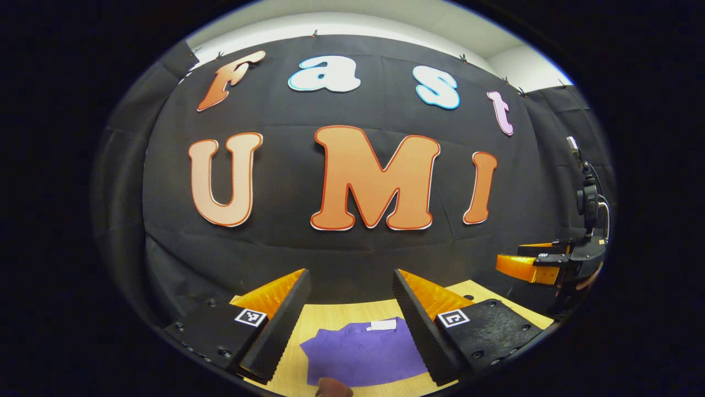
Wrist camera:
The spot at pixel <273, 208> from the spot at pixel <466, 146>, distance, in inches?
I get 25.8 in.

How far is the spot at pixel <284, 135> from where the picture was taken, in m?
Its depth is about 0.430 m.

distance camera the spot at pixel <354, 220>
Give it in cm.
Close to 48.3 cm.

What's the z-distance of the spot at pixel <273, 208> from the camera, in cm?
That's 46.9 cm.

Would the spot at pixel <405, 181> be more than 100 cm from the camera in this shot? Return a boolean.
False

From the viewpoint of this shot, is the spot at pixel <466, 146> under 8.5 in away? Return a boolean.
False

